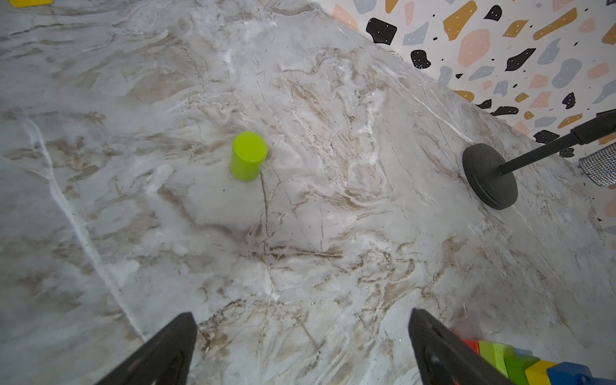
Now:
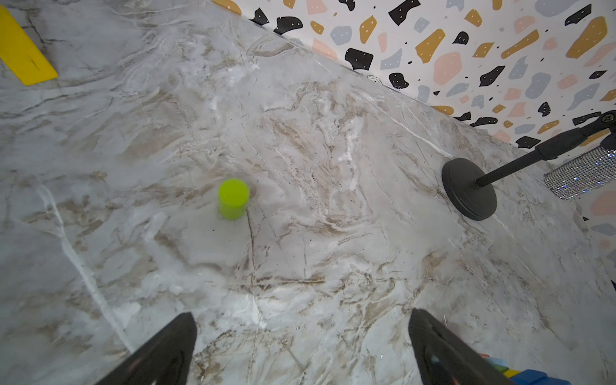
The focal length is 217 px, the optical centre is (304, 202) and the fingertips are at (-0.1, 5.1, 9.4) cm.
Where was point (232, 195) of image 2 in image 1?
[249, 150]
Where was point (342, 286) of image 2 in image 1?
[360, 263]
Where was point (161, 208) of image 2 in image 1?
[167, 160]
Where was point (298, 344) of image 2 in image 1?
[313, 320]
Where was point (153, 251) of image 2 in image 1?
[155, 206]
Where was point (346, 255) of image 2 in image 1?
[365, 231]
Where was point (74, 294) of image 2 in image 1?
[63, 244]
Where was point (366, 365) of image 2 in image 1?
[384, 348]
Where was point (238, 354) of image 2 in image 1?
[248, 326]
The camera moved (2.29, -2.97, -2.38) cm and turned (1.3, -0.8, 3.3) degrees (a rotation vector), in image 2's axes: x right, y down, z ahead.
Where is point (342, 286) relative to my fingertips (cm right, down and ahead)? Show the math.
Same point in image 1: (360, 263)
Lens distortion: small
Corrected for the turn = (360, 263) rotated by (-1.3, 0.8, -3.3) degrees = (367, 265)
Disparity in x = 367 - 342 = 25 px
Pixels from centre = 367 - 304 = 63 px
Depth = (focal length * move right - pixels from centre * move ahead) / disparity = (217 * 2.29 - 63 * (-2.38)) / 25 = (496.93 - (-149.94)) / 25 = 646.87 / 25 = 25.9 cm
Right of the camera: about 4.5 cm
Down from the camera: about 9.3 cm
Offset = (right, down, depth) - fingertips = (4.5, 9.3, 25.9) - (-0.1, 5.1, 9.4) = (4.6, 4.2, 16.5) cm
If I closed now, would that point be between the fingertips? no
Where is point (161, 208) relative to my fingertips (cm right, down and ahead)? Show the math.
Same point in image 1: (167, 160)
Lens distortion: small, but non-square pixels can throw off triangulation
Estimated depth: about 22.3 cm
Right of the camera = (x - centre x) * depth / focal length = (161 - 304) * 22.3 / 217 = -14.7 cm
Down from the camera = (y - centre y) * depth / focal length = (208 - 202) * 22.3 / 217 = 0.6 cm
Offset = (right, down, depth) - fingertips = (-14.7, 0.6, 22.3) - (-0.1, 5.1, 9.4) = (-14.6, -4.5, 12.9) cm
If I closed now, would that point be between the fingertips? no
